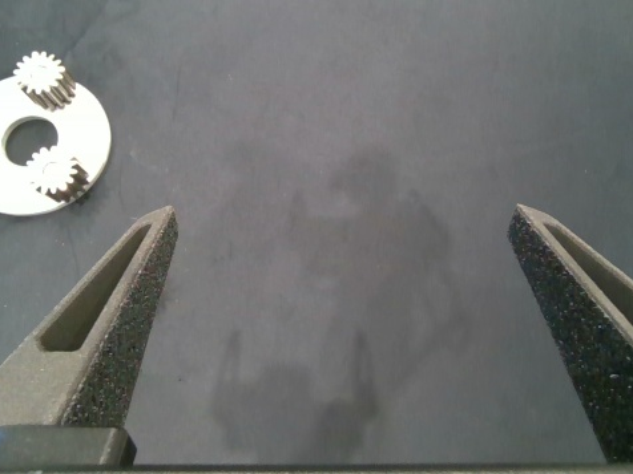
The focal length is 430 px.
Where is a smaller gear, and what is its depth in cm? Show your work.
Location: (60, 177)
Edge pixels: (45, 194), (68, 155)
Apparent size = sqrt((68 - 45)^2 + (194 - 155)^2) = 45 px
Physical size ≈ 3.8 cm
Distance from the camera = focal length * physical size / apparent size = 430 * 3.8 / 45 = 36.3 cm
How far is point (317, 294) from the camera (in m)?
0.377
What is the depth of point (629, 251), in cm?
40.4
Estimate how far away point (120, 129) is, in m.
0.405
